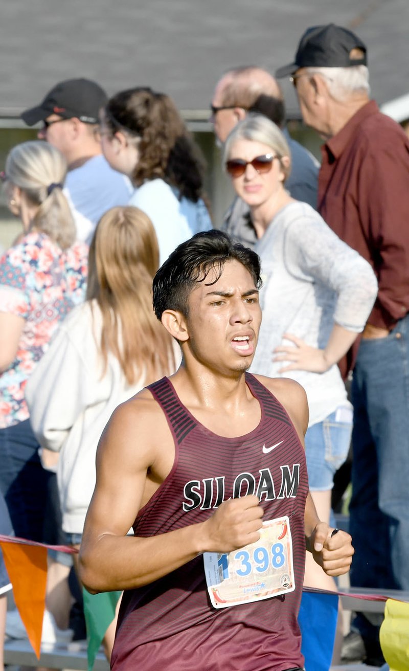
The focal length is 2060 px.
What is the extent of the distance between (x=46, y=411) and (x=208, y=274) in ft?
9.94

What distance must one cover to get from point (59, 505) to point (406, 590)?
176 centimetres

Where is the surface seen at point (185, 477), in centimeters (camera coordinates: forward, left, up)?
(484, 4, -33)

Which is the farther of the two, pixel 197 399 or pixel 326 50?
pixel 326 50

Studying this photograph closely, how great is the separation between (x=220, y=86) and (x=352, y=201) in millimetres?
2423

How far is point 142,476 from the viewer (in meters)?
4.84

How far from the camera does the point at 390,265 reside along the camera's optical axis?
8523 mm

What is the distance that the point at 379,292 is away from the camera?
8.61 metres

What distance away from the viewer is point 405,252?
8461 millimetres

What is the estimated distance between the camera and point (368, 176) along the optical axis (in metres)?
8.69

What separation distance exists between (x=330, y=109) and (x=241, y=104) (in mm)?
1506

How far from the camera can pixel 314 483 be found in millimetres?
7980

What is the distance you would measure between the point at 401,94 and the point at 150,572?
16.6m

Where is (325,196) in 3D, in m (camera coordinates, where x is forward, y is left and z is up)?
(9.24, -0.54, 0.63)

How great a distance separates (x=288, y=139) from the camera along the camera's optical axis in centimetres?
1065

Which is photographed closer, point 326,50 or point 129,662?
point 129,662

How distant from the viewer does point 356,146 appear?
29.1ft

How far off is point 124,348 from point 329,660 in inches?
71.1

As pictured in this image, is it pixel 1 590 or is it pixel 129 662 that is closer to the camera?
pixel 129 662

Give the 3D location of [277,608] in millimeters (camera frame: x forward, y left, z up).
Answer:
(5078, -181, -672)

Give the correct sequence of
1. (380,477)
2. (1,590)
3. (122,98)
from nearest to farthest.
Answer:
(1,590) < (380,477) < (122,98)

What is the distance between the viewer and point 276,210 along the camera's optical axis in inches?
344

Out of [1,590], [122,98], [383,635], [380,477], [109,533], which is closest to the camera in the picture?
[109,533]
